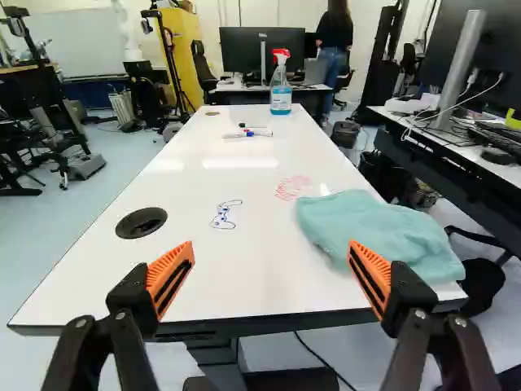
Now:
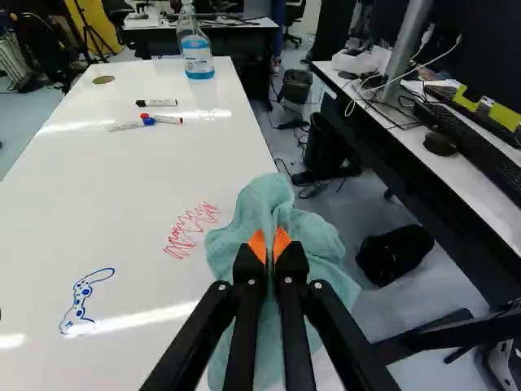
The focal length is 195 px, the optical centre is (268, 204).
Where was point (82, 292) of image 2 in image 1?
[223, 209]
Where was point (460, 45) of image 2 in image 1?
[504, 78]
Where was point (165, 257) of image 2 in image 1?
[276, 199]
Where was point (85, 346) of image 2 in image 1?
[230, 234]
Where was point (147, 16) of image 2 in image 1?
[233, 82]
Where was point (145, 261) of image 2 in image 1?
[262, 199]
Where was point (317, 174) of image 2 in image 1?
hidden
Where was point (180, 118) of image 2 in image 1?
[271, 133]
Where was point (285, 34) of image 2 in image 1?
[333, 99]
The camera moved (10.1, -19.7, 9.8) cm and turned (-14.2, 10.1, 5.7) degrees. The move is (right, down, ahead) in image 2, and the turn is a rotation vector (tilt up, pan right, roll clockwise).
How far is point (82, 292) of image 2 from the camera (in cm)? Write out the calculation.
Same point in image 1: (223, 209)
Lens distortion: small
Without the rotation = (223, 209) rotated by (14.2, -10.1, -5.7) degrees = (181, 165)
Parallax in y = 165 - 292 = -127 px
Pixels from centre = 165 - 204 = -39 px
Depth = (focal length * move down - pixels from centre * move ahead) / parallax = (195 * (-19.7) - (-39) * 9.8) / (-127) = (-3841.5 - (-382.2)) / (-127) = -3459.3 / (-127) = 27.2 cm
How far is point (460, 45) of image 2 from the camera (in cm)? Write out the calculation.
Same point in image 1: (504, 78)
Lens distortion: too large to triangulate
Depth by eye: about 47.8 cm
